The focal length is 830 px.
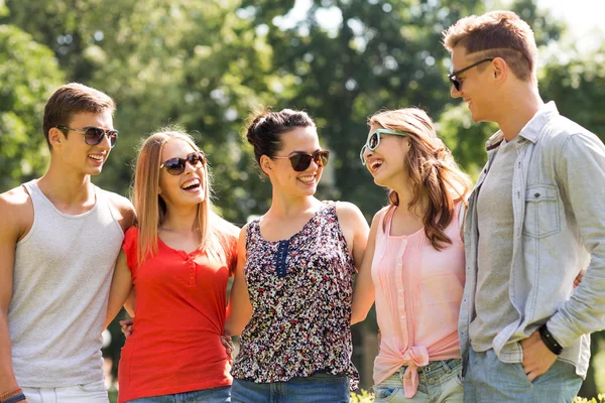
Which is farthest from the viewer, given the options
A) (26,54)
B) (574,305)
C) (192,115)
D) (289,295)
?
(192,115)

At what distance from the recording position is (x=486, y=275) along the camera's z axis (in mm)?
3619

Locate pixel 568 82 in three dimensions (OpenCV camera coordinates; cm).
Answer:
(516, -232, 1603)

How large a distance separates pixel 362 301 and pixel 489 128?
1301 cm

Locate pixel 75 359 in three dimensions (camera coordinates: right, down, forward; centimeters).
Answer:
(-123, 85, 446)

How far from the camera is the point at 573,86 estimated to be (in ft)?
52.5

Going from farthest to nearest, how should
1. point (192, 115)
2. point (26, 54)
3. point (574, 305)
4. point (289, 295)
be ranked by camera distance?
point (192, 115), point (26, 54), point (289, 295), point (574, 305)

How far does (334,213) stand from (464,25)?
1.38 meters

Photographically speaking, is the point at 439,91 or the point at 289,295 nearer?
the point at 289,295

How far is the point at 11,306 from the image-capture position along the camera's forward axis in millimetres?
4457

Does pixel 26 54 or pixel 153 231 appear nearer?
pixel 153 231

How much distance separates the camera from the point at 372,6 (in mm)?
23328

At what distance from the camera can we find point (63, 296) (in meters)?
4.48

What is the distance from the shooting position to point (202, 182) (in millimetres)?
5031

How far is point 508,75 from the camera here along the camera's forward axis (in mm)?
3617

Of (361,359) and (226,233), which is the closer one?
(226,233)

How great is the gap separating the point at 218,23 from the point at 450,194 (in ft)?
68.0

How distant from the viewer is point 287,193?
4.79 m

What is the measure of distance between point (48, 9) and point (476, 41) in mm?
20179

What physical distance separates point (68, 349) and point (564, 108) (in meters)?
13.5

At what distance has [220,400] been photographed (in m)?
4.61

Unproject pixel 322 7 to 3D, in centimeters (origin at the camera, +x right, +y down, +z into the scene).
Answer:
(56, -550, 2338)

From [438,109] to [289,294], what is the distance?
64.8ft
